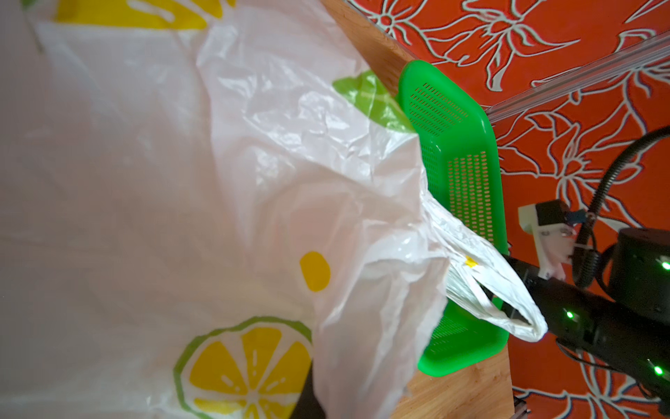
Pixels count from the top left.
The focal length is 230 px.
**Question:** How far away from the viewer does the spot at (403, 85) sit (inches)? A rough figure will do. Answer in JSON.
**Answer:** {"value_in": 12}

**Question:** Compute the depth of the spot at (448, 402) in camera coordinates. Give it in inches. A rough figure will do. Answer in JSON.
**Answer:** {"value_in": 16}

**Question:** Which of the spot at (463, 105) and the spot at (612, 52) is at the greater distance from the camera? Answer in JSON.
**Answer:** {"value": "spot at (612, 52)"}

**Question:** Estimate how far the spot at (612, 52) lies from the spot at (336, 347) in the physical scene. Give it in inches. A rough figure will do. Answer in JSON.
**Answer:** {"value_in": 32}

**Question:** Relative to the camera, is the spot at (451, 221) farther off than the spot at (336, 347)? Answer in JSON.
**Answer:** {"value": true}

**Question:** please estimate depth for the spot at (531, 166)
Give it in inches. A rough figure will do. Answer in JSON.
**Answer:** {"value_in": 25}

